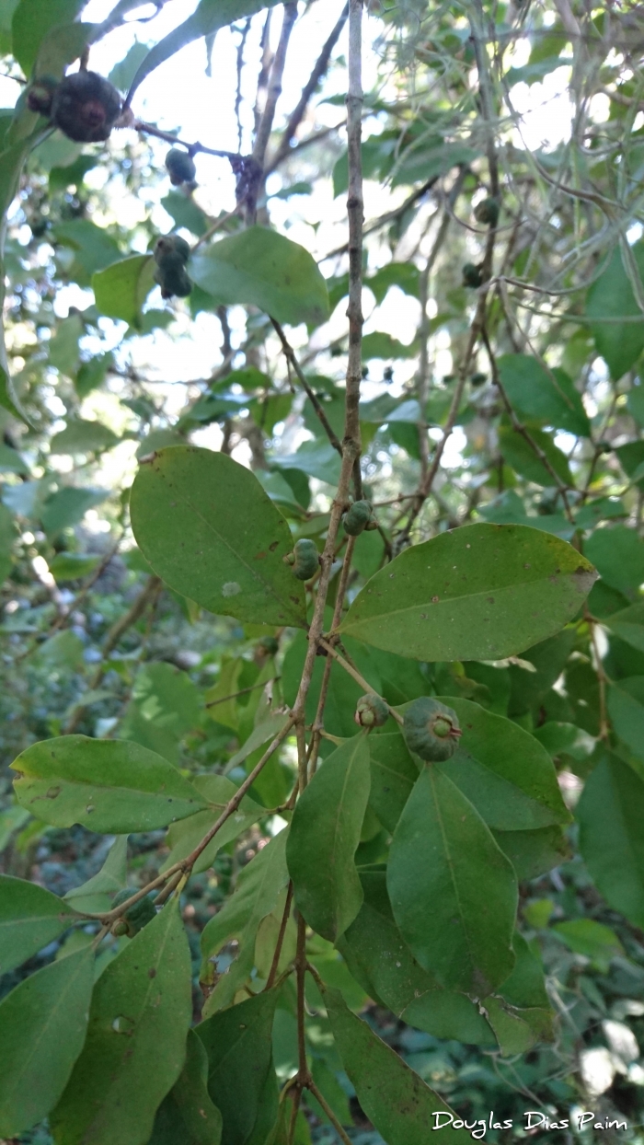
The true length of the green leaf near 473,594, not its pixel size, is 2 in.
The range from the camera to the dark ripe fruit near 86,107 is 8 in.
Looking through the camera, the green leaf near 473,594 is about 7 in away.
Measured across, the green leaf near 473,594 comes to 1 in.
